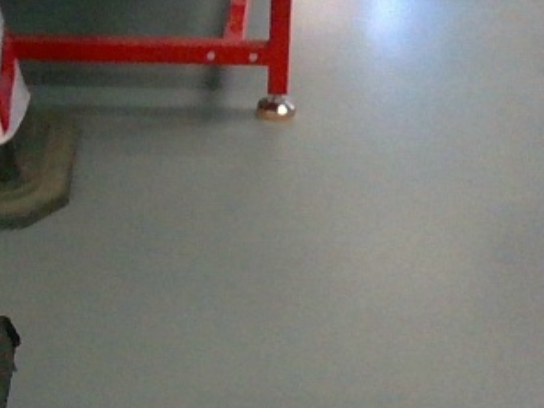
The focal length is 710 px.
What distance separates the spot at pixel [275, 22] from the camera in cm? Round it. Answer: 133
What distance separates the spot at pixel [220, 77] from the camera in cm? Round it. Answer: 159
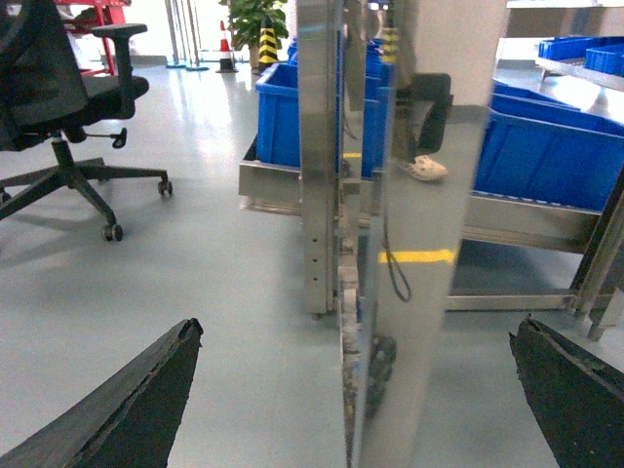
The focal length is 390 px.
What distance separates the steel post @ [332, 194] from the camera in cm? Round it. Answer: 77
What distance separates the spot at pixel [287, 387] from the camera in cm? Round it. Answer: 78
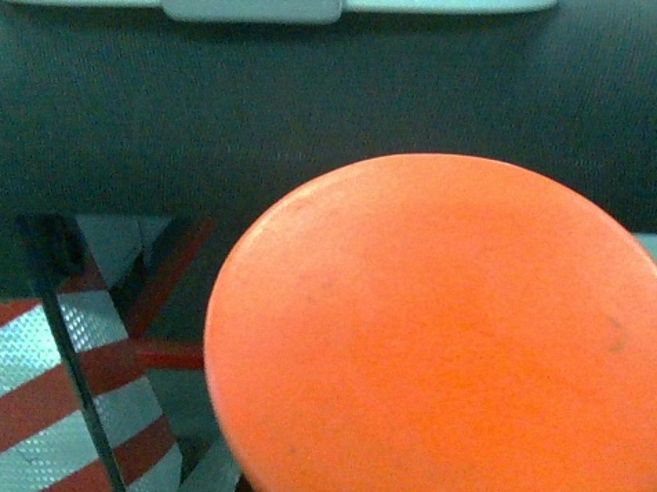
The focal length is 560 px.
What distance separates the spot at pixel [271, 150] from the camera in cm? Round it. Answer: 19
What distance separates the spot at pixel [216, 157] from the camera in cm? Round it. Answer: 19
